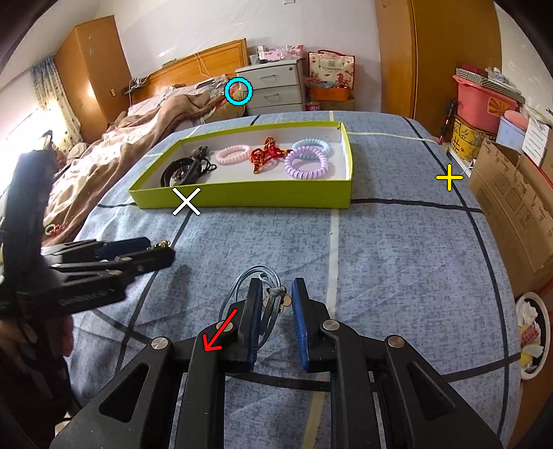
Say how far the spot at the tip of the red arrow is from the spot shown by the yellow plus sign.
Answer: Estimated: 30.2 centimeters.
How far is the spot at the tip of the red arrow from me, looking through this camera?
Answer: It's 6.4 centimeters away.
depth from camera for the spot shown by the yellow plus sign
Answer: Estimated at 19.7 centimeters.
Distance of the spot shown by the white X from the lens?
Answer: About 22.6 centimeters from the camera.
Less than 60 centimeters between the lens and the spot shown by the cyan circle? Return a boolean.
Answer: false
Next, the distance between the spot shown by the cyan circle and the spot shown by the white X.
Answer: approx 136.9 centimeters
